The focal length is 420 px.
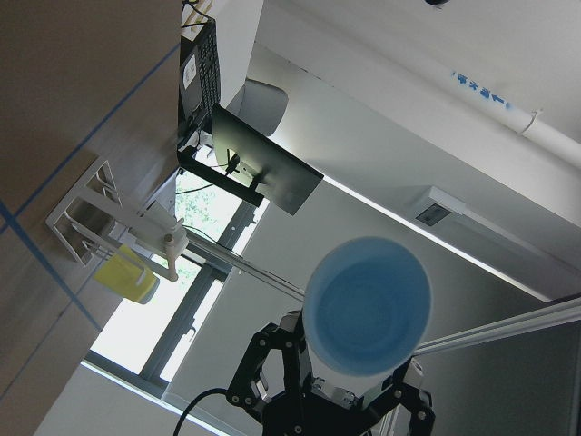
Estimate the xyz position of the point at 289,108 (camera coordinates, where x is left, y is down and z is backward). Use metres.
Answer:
(0.011, -0.688, -2.597)

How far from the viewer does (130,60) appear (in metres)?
0.61

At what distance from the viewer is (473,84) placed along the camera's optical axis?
7.677 feet

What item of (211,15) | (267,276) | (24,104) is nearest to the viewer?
(24,104)

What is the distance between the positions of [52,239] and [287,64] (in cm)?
190.2

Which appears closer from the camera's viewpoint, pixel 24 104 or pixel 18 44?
pixel 18 44

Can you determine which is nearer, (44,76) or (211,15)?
(44,76)

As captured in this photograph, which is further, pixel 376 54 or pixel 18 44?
pixel 376 54

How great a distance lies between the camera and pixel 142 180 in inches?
36.32

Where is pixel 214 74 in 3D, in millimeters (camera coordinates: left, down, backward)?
(229, -441, -1271)

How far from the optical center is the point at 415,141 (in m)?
2.36

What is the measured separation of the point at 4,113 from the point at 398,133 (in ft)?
7.12

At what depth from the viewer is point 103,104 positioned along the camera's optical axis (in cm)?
60.5

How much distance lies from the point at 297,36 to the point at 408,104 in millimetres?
731

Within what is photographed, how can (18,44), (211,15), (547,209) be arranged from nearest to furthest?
(18,44) → (211,15) → (547,209)

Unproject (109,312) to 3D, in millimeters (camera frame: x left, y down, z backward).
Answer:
(521, 265, -1211)

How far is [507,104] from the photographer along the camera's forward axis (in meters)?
2.33

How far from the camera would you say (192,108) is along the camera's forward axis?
109.9 centimetres

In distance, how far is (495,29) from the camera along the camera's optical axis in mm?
2375

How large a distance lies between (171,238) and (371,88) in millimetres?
1980

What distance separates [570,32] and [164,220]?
8.069ft

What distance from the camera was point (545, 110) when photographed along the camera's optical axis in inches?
103.52

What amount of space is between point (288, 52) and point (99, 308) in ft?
5.68
